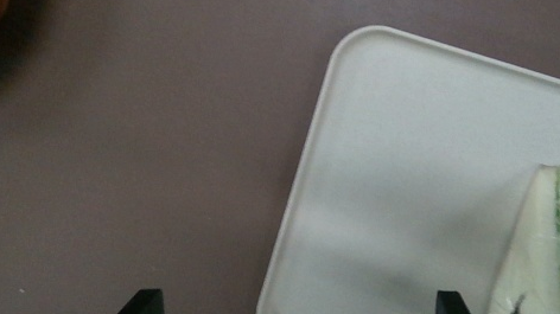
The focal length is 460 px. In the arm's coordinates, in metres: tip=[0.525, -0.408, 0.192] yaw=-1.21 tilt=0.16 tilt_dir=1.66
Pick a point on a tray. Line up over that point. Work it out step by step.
Tray: at (418, 167)
Spot straight below the gripper: (359, 188)
Gap right in the image ≈ 0.043 m
Gap up in the image ≈ 0.016 m
Image right, in the arm's axes = (cos(yaw), sin(yaw)) = (cos(-1.21), sin(-1.21)) = (0.353, -0.936)
Image up, in the arm's axes = (-sin(yaw), cos(yaw)) = (0.936, 0.353)
Move = gap right * image right + gap up * image up = 0.043 * (0.353, -0.936) + 0.016 * (0.936, 0.353) = (0.030, -0.035) m
Goal = tip + move = (0.525, -0.408) + (0.030, -0.035) = (0.555, -0.443) m
Distance to move = sqrt(0.030^2 + (-0.035)^2) = 0.046 m
Already lined up (within 0.02 m)? 0.046 >= 0.02, so no
